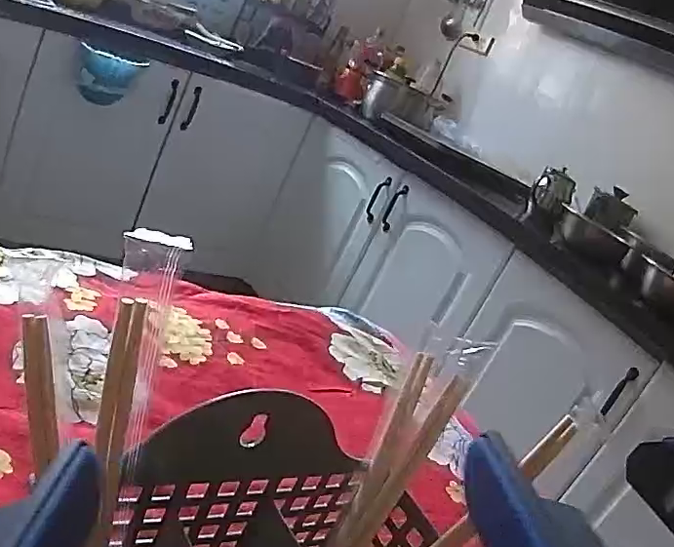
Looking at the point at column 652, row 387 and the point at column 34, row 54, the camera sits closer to the point at column 652, row 387.
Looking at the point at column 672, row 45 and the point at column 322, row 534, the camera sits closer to the point at column 322, row 534.
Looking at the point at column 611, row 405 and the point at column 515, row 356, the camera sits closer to the point at column 611, row 405.
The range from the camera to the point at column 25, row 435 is 33 cm.
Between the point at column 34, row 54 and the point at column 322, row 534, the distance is 137 cm.
